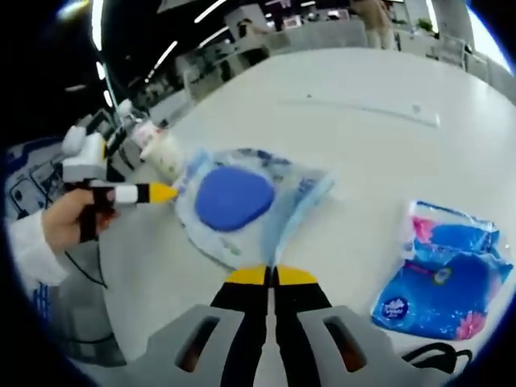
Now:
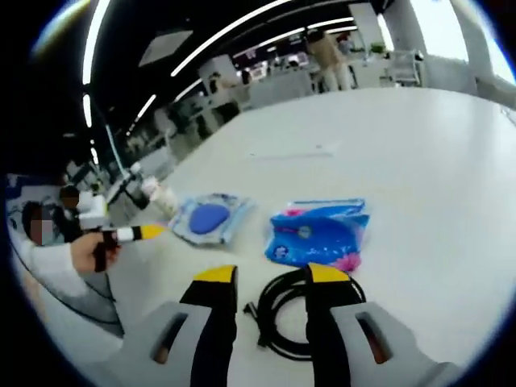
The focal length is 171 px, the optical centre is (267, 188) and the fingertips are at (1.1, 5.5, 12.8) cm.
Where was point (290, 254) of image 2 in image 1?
[412, 315]
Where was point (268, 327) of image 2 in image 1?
out of view
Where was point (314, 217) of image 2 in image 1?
[464, 253]
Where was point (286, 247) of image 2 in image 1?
[406, 302]
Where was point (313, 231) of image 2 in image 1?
[452, 276]
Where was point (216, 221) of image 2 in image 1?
[250, 209]
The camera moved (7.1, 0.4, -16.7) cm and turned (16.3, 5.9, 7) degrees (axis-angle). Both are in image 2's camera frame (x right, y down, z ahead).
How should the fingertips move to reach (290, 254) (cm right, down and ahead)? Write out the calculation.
In image 1: (412, 315)
Lens distortion: too large to triangulate
Depth ≈ 21.2 cm
Right of the camera ≈ 3.1 cm
Down from the camera ≈ 8.6 cm
Offset = (right, down, depth) - fingertips = (3.1, 8.6, 21.2) - (1.1, 5.5, 12.8) = (2.0, 3.1, 8.4) cm
Between the fingers? no
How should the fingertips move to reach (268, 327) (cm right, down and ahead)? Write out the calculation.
In image 1: out of view, so can't triangulate
Depth ≈ 13.9 cm
Right of the camera ≈ 0.1 cm
Down from the camera ≈ 15.0 cm
Offset = (right, down, depth) - fingertips = (0.1, 15.0, 13.9) - (1.1, 5.5, 12.8) = (-1.0, 9.5, 1.1) cm
Between the fingers? no
